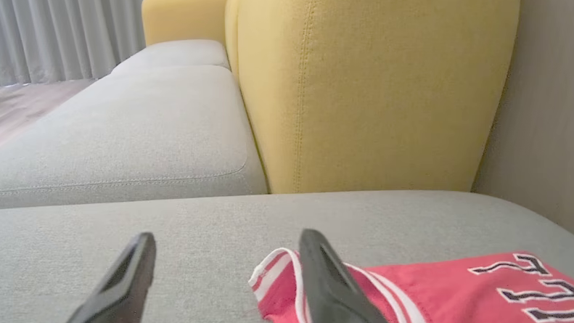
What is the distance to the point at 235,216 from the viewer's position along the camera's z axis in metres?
0.379

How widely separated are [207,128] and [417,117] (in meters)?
0.390

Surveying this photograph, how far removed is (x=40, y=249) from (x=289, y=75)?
0.387 meters

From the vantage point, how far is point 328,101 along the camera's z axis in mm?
518

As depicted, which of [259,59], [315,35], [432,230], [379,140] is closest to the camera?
[432,230]

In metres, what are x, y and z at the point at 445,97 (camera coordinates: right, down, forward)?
(0.208, -0.083, 0.538)

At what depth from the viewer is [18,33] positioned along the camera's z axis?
3204 mm

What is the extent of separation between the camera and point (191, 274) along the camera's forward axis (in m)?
0.277

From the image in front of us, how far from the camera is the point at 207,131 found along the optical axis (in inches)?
28.27

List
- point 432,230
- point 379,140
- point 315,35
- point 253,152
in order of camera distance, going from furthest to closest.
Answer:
point 253,152
point 379,140
point 315,35
point 432,230

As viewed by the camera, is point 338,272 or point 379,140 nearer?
point 338,272

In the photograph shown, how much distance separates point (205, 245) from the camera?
1.043 ft

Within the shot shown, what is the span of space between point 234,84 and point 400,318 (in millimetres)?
1180

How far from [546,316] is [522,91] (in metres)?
0.413

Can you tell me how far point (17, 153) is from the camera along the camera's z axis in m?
0.601

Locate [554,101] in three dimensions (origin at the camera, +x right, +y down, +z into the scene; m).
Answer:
(0.325, -0.070, 0.506)

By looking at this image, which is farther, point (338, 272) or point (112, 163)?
point (112, 163)

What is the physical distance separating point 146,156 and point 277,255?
44.2 cm

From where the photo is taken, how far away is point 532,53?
0.534 m

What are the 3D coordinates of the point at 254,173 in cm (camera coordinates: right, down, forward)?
(-5.8, 2.1, 64.0)

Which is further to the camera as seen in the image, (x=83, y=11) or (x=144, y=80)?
(x=83, y=11)

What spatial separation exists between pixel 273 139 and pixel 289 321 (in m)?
0.429

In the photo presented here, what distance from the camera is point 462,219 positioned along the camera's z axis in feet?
1.334
